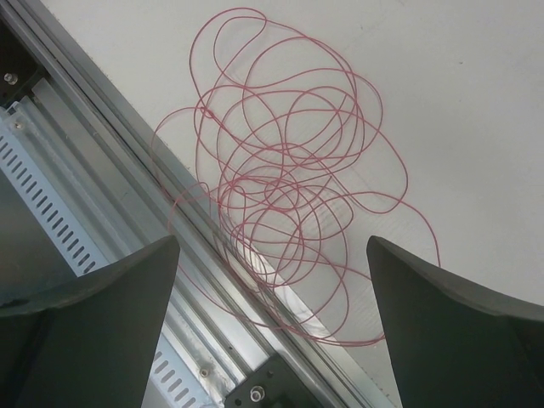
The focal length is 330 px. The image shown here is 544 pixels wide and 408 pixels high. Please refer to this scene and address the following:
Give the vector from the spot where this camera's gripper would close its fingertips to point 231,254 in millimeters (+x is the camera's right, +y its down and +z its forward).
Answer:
(-40, 28, 179)

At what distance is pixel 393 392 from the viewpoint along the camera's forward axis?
11.36 inches

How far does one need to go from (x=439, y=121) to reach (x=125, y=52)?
343mm

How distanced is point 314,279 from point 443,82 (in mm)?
219

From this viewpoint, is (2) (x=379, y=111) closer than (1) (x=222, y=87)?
Yes

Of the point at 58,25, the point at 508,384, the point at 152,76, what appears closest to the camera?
the point at 508,384

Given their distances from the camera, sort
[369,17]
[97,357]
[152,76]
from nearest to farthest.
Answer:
[97,357] → [369,17] → [152,76]

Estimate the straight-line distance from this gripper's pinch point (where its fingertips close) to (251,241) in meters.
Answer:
0.176

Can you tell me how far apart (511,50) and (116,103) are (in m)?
0.400

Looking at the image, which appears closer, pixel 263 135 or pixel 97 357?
pixel 97 357

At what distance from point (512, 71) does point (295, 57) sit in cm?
19.9

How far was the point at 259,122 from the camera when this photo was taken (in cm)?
33.5

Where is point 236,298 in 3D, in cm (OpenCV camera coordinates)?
(-3.5, 8.7, 32.1)

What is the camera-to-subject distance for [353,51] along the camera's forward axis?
32.5cm

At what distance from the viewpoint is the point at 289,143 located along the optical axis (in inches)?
12.78

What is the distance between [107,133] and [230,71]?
15.4 centimetres

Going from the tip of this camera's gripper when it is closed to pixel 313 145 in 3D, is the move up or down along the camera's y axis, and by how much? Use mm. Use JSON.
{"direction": "up", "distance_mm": 79}

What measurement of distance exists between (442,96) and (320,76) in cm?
11.5

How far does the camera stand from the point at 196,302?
1.073ft

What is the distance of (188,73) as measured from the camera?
1.168ft

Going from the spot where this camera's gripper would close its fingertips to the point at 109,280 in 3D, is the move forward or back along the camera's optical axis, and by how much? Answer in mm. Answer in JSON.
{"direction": "back", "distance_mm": 57}

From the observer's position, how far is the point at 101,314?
85mm

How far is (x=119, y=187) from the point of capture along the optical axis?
0.356 meters

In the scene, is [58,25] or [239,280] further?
[58,25]

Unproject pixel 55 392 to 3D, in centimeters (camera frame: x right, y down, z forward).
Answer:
(-4.7, 4.0, 7.1)

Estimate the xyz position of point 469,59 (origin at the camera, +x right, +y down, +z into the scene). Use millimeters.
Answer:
(182, -138, 304)

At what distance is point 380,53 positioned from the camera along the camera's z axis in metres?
0.320
